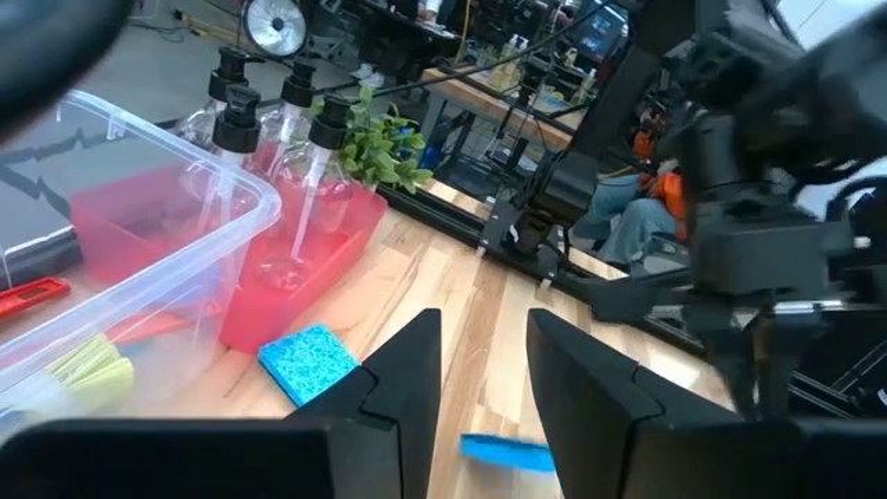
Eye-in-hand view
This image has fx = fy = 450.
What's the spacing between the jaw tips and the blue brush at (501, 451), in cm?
about 27.4 cm
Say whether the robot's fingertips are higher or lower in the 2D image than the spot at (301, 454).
higher
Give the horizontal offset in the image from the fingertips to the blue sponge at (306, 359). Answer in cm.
left: 12.5 cm
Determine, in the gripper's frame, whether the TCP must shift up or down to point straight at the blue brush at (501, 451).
down
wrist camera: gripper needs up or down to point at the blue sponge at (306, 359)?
down
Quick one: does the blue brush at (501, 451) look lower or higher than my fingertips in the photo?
lower
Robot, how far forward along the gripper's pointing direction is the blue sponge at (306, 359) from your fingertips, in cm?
about 21.9 cm
